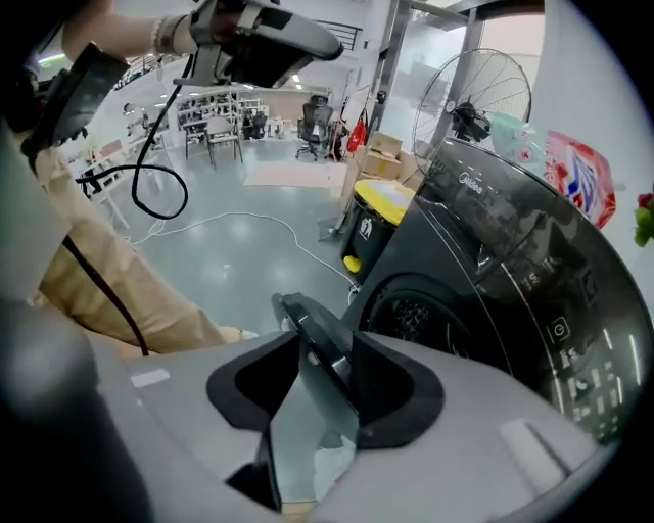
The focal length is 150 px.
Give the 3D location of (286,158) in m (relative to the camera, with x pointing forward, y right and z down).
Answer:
(2.411, -0.679, -1.732)

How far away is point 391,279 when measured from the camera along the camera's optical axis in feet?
1.10

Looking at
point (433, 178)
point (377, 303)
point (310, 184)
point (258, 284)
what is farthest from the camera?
point (310, 184)

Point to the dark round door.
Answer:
(321, 358)

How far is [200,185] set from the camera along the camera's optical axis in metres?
1.55

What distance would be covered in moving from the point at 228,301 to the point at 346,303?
2.187ft

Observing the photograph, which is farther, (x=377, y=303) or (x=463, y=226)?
(x=377, y=303)

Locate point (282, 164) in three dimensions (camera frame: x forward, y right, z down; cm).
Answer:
(217.4, -67.1, -145.1)

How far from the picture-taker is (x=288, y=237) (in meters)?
1.14

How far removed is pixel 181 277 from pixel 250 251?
50.6 centimetres

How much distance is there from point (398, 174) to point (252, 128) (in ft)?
13.91

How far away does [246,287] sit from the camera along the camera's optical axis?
0.83m

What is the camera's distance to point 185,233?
3.358 ft

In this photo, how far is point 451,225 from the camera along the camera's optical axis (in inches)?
7.07

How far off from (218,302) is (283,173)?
6.136 feet

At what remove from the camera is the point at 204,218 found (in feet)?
3.83

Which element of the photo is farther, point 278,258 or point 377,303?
point 278,258

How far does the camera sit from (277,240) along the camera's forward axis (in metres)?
1.11
